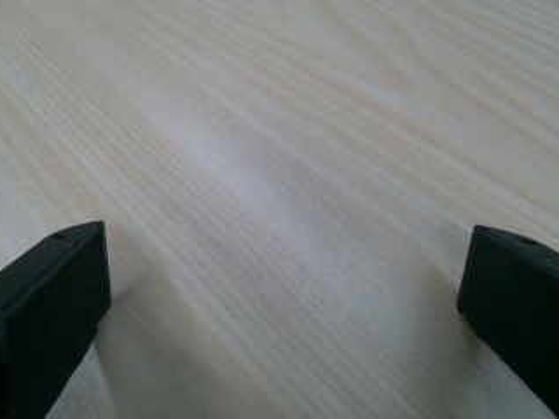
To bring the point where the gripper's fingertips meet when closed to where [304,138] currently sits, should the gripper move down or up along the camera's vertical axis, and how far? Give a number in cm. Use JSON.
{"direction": "up", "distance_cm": 2.9}

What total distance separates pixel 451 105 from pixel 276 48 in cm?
6.5

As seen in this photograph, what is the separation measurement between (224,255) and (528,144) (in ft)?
0.343

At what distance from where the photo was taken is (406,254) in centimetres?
10.9

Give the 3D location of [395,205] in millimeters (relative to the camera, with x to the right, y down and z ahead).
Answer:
(34, -1, 116)

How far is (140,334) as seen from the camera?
0.305 ft

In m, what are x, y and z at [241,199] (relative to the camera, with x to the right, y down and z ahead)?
(-0.011, -0.003, 0.112)

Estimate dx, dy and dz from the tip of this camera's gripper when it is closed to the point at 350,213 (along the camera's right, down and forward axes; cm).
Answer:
(2.2, -0.5, 0.0)

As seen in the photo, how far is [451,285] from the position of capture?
0.348 ft

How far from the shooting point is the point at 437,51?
5.77 inches

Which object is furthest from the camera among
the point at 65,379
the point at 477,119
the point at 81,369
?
the point at 477,119

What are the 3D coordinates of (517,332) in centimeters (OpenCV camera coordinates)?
(4.4, 2.3, 7.5)

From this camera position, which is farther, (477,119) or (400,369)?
(477,119)

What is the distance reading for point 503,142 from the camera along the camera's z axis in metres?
0.129

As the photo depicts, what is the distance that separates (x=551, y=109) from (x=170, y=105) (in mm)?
130

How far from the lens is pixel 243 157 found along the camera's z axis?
11.9 cm

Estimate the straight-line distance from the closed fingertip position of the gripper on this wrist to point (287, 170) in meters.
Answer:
0.020

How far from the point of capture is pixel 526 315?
0.072 m

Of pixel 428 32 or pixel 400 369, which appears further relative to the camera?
pixel 428 32

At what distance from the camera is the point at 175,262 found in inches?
4.01

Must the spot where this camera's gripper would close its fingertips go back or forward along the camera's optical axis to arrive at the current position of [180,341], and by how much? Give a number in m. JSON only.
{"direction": "back", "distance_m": 0.020}

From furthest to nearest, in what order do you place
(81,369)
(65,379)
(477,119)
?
(477,119) → (81,369) → (65,379)

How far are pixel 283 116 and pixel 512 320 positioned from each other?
8.5cm

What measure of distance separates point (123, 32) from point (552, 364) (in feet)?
0.524

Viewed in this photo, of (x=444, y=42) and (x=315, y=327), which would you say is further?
(x=444, y=42)

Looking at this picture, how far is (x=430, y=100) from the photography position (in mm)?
136

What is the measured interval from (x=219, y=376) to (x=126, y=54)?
0.116 meters
